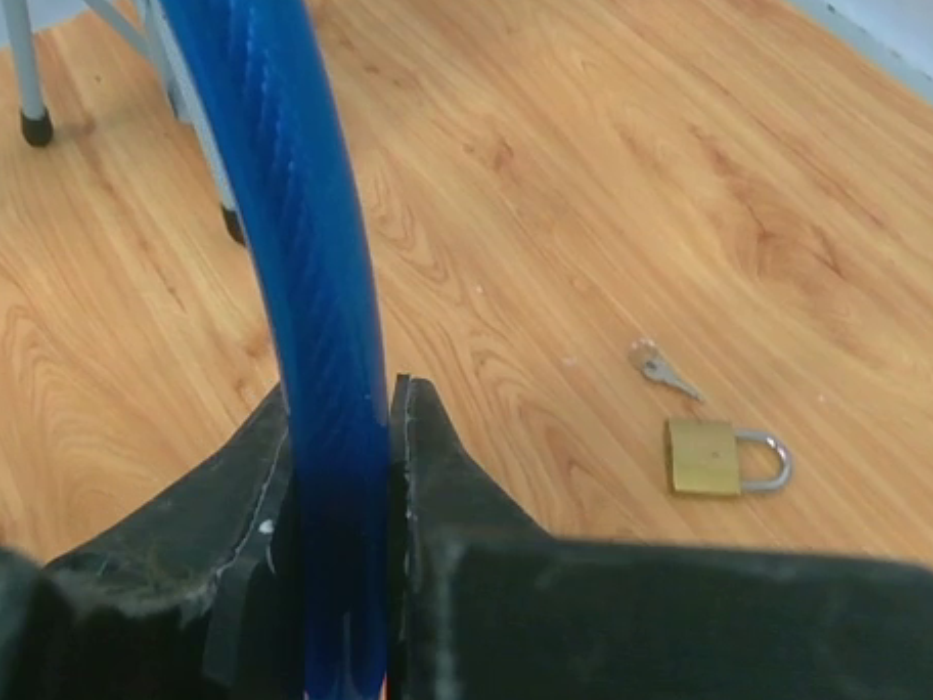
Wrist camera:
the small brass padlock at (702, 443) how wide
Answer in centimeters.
3.5
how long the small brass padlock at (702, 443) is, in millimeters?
63
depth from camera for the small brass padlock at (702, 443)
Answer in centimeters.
42.2
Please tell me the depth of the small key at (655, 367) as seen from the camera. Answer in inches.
17.9
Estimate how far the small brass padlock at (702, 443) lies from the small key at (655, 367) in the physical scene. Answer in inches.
1.9
